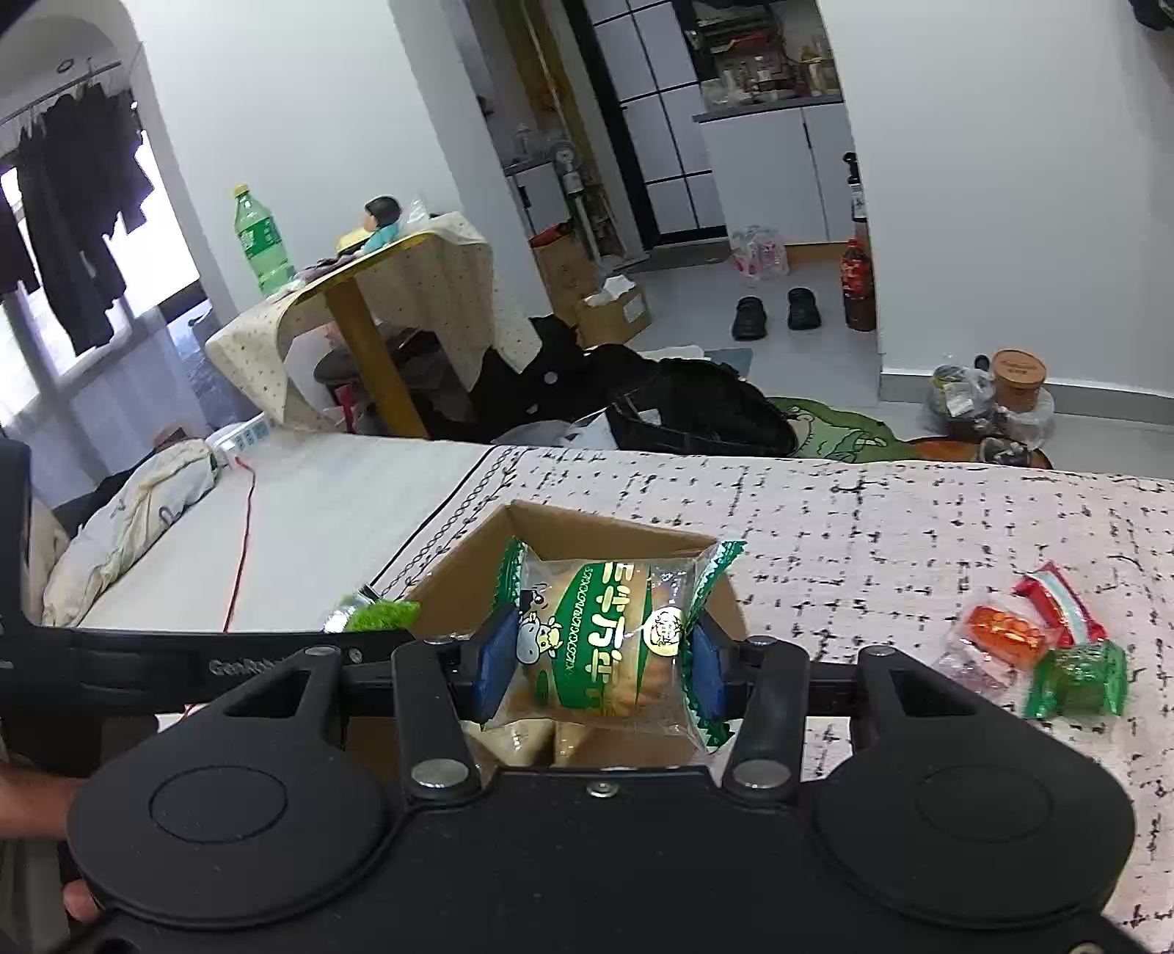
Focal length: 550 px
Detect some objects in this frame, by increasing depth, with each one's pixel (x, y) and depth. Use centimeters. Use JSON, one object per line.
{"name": "orange wrapped snack", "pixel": [1009, 638], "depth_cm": 22.3}
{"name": "cardboard box", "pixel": [458, 596], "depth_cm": 32.4}
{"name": "green plastic bottle", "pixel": [257, 230], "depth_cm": 78.4}
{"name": "brown lidded jar", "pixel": [1020, 376], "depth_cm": 89.8}
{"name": "white power strip", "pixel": [228, 442], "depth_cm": 94.3}
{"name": "black bag", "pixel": [691, 407], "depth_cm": 110.7}
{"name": "black shoe", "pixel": [804, 314], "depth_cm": 165.2}
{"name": "black shoe", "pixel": [750, 323], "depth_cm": 170.1}
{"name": "cardboard box", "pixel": [568, 274], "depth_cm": 193.5}
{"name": "cardboard box", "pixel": [618, 321], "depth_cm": 194.1}

